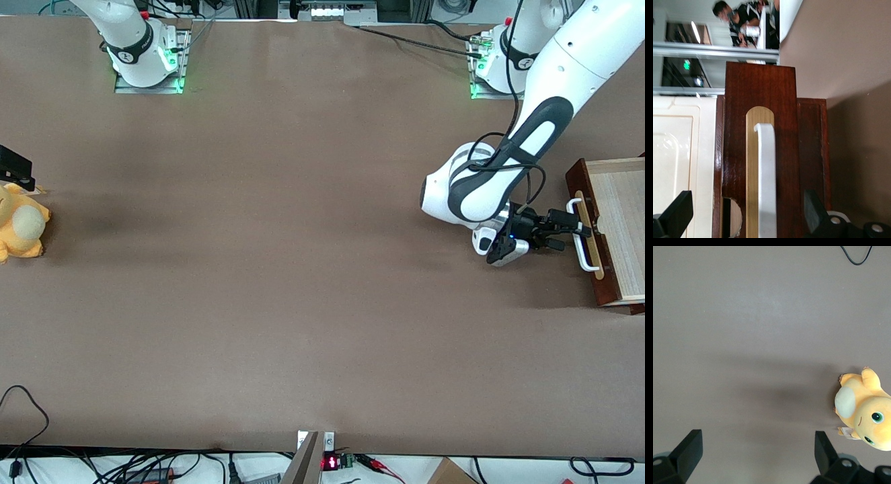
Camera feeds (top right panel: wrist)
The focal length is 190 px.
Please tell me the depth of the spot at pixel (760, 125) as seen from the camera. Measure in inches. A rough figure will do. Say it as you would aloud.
Seven inches

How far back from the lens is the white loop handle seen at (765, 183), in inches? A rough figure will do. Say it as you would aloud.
Six inches

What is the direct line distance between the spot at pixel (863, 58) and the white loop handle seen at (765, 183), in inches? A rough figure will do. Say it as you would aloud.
Eight inches

